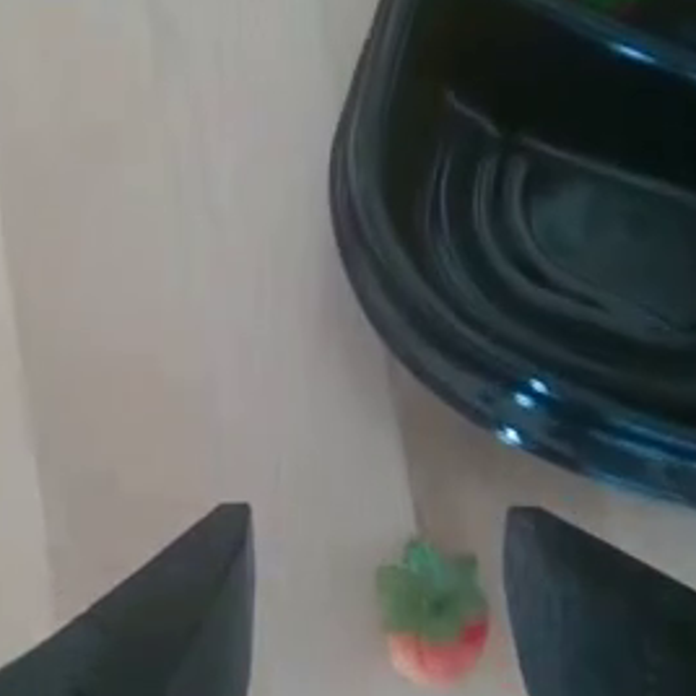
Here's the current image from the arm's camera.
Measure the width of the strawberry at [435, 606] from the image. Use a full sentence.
Side to side, the width of the strawberry at [435, 606] is about 2.3cm.
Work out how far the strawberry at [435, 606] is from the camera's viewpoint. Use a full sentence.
The distance from the camera to the strawberry at [435, 606] is 19.4cm.
